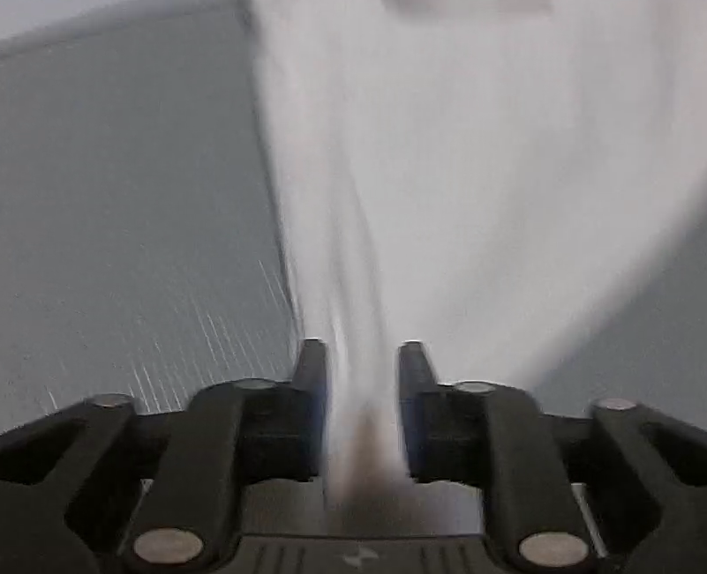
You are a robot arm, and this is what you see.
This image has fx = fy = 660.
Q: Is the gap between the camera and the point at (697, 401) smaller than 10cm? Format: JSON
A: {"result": false}
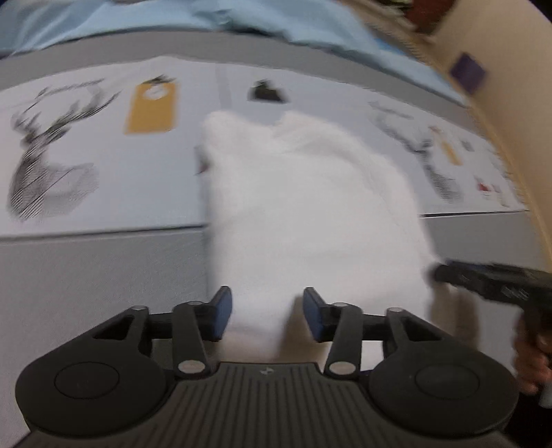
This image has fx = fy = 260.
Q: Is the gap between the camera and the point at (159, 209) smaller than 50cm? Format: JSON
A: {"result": true}
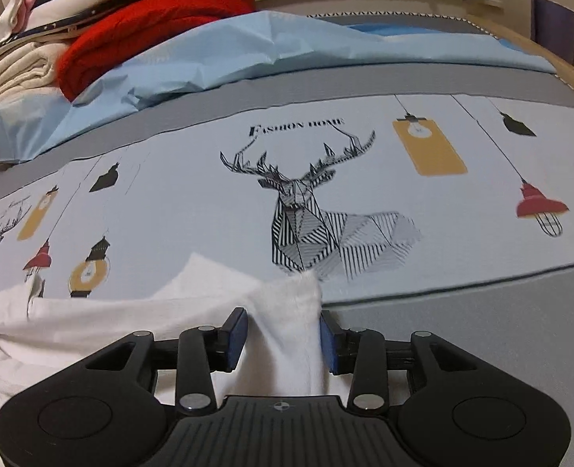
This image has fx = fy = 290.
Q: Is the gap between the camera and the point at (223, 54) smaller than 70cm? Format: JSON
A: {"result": true}
